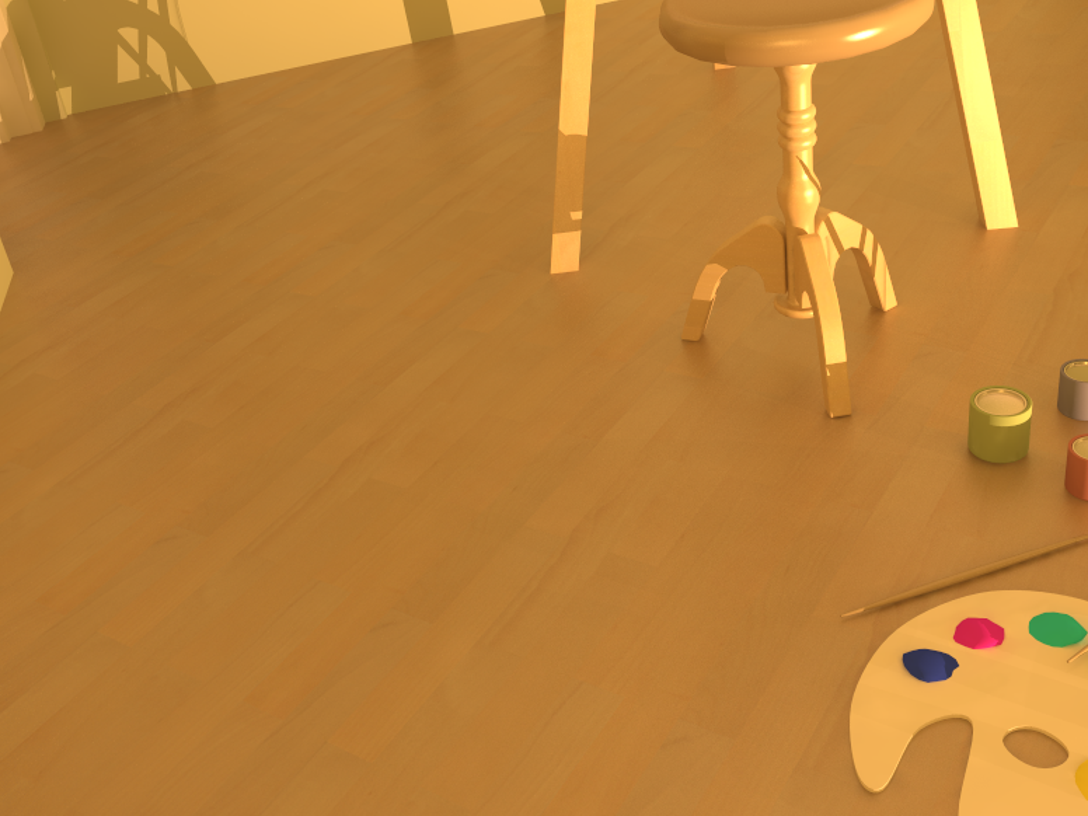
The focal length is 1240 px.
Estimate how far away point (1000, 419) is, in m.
1.552
